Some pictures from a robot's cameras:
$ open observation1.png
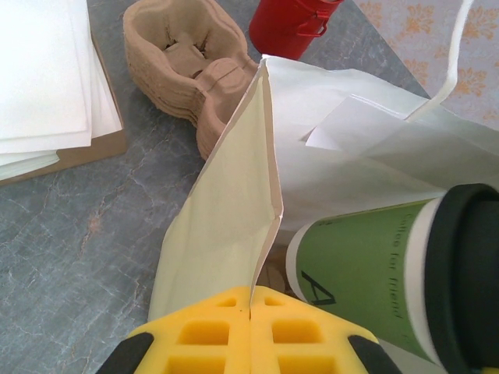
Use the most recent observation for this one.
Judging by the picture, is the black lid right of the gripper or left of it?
right
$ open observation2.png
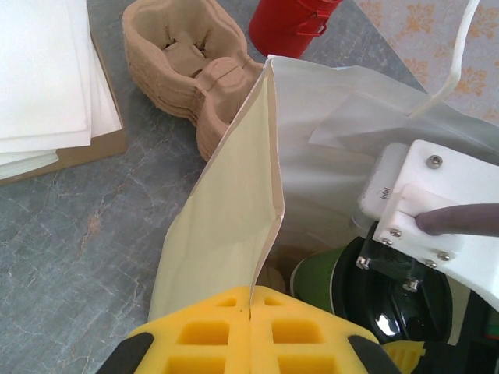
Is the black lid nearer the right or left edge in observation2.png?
right
